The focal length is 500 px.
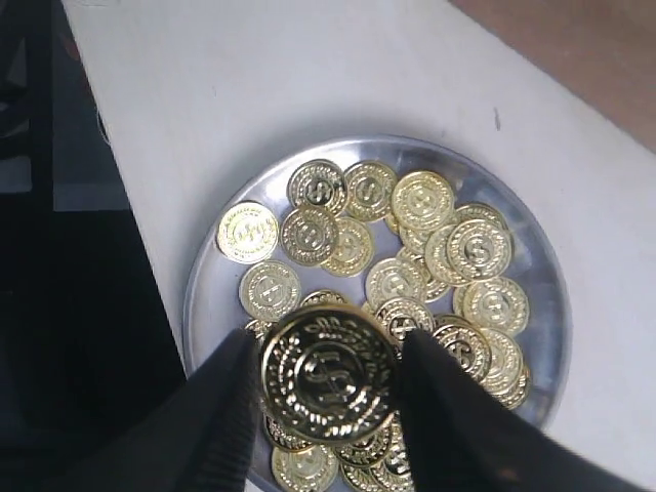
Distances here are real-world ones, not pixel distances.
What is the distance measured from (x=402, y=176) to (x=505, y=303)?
0.09 metres

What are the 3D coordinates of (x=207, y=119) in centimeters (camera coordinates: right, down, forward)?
(-7.0, -6.3, 29.9)

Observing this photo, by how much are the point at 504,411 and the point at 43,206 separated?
0.45 metres

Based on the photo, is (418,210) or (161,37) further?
(161,37)

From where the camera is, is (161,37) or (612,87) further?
(161,37)

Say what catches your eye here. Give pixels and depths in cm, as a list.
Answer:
- round silver plate (210,269): 27.7 cm

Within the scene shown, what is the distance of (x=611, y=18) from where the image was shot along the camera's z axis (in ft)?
0.76

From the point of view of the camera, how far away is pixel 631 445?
0.873 ft

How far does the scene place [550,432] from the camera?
0.27m

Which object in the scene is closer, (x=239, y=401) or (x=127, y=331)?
(x=239, y=401)

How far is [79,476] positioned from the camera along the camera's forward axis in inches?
2.46

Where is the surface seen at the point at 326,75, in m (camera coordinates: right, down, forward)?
(0.000, -0.090, 0.302)

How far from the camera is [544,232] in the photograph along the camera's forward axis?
28.5cm

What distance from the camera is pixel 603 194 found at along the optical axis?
11.32 inches

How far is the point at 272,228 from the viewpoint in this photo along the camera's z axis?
0.28m

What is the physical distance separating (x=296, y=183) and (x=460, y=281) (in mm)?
106

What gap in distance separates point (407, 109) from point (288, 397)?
8.62 inches

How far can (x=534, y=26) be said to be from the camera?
27.1 centimetres
